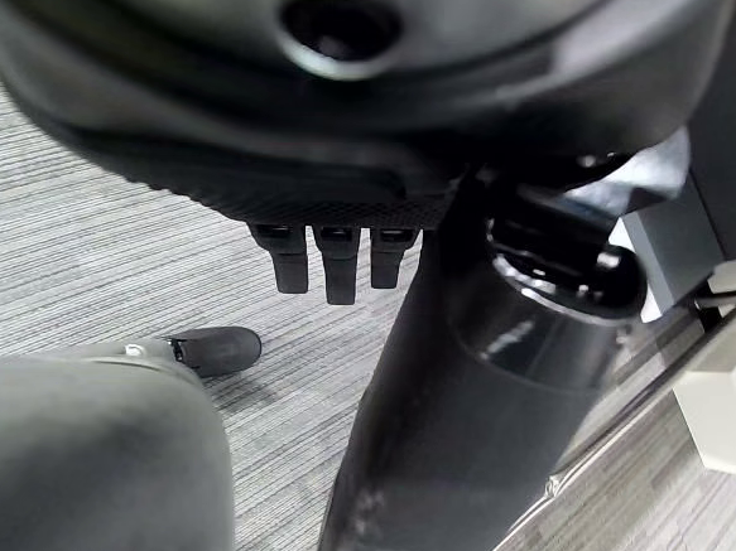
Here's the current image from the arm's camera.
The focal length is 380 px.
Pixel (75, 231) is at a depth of 53.5 centimetres.
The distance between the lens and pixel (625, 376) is 80.3 centimetres.
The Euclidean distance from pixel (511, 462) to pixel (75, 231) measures 63.6 centimetres.
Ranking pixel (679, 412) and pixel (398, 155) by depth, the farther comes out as pixel (679, 412).
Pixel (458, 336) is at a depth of 5.9 centimetres.
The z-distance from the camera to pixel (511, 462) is 6.4 centimetres.
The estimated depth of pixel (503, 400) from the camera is 5.9 centimetres.
